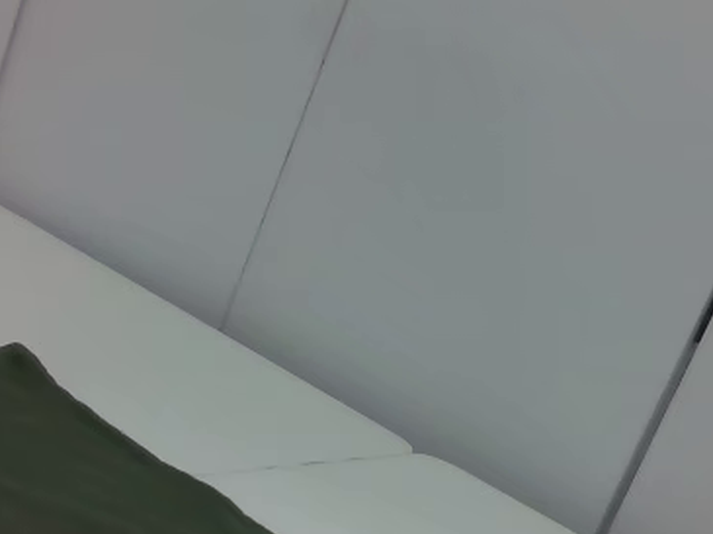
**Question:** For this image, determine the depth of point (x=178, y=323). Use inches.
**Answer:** 39.9 in

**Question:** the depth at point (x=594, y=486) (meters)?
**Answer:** 0.917 m

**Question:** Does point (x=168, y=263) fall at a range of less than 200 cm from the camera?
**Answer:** yes

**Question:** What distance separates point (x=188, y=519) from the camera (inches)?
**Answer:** 23.3 in

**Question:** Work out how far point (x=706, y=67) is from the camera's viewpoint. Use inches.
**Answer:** 35.2 in

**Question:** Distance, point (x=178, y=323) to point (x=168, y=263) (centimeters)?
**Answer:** 11.2 cm

